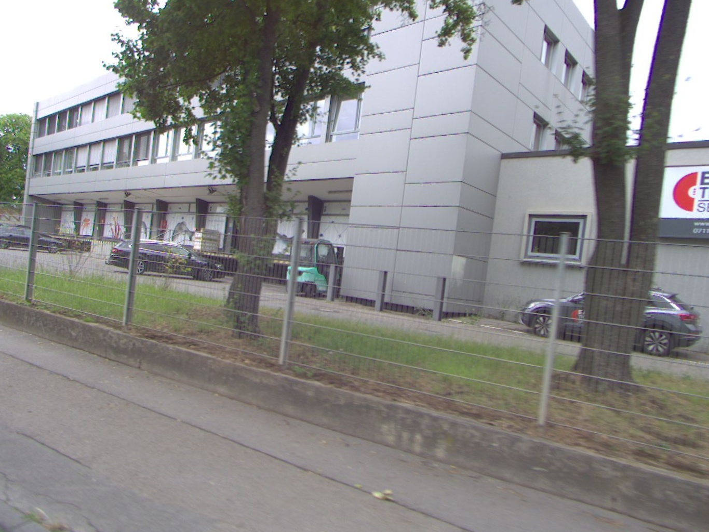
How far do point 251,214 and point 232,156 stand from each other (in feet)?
2.28

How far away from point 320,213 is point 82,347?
18.5 meters

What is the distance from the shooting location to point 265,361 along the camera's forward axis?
543 centimetres

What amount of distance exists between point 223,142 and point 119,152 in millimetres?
31906

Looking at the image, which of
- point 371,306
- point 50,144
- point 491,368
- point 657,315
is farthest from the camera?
point 50,144

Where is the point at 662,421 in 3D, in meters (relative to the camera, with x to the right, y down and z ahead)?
(2.63, 1.29, 4.56)

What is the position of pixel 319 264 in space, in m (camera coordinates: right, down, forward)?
(-1.36, -0.04, 19.51)

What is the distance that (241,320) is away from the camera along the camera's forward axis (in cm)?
604

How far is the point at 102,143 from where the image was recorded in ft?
117

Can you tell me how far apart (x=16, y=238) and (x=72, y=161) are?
3647 cm

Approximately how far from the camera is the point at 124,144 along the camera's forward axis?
1338 inches

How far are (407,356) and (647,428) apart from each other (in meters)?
2.52

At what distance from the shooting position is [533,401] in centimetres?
462

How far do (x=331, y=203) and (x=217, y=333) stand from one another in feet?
60.3

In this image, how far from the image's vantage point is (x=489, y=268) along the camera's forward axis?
1795 cm

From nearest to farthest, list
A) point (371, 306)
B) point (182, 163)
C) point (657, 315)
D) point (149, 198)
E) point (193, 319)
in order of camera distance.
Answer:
point (193, 319)
point (657, 315)
point (371, 306)
point (182, 163)
point (149, 198)

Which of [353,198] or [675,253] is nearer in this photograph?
[675,253]

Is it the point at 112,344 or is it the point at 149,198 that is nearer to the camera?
the point at 112,344

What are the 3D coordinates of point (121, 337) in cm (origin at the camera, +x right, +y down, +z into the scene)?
(-292, 86, 618)

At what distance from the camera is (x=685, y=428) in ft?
13.5

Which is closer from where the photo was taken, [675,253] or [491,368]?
[491,368]

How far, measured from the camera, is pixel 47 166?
4341 centimetres

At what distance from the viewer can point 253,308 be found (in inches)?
237
